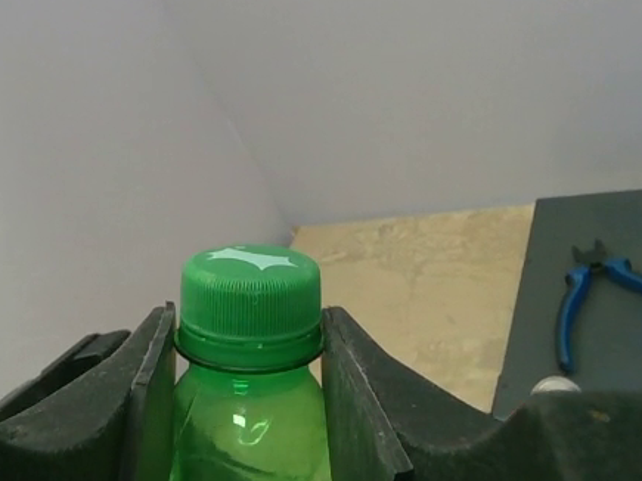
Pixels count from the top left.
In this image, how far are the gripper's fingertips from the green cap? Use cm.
2.5 centimetres
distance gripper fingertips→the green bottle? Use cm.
2.5 centimetres
